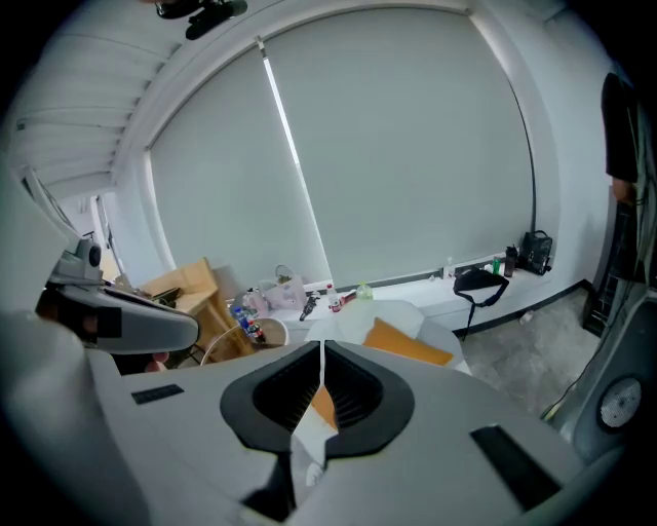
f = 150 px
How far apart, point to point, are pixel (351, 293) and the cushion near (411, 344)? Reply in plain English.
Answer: They're about 22.8 in apart.
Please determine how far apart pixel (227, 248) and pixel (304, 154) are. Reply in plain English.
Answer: I'd say 38.4 in.
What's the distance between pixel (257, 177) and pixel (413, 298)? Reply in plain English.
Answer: Estimated: 53.0 in.
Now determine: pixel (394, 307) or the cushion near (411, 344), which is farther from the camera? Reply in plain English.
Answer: It's pixel (394, 307).
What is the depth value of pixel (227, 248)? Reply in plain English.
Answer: It's 47.3 in away.
